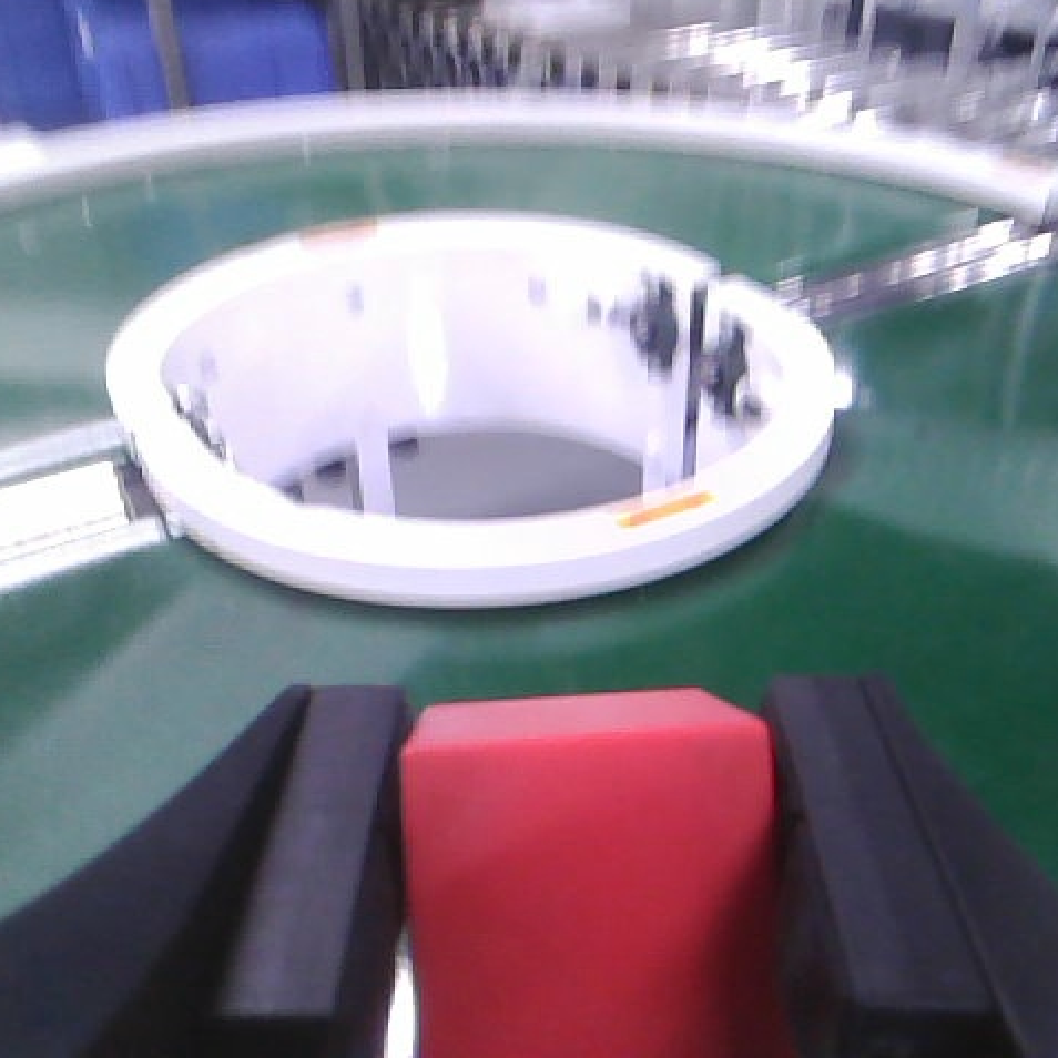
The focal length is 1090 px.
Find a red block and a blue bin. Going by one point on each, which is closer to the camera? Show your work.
Red block: at (591, 835), depth ≈ 11.1 cm
Blue bin: at (249, 47), depth ≈ 235.8 cm
Comparison: 11.1 < 235.8
Closer: red block
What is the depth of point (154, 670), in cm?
65.3
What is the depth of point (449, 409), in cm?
128.3
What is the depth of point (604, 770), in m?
0.109
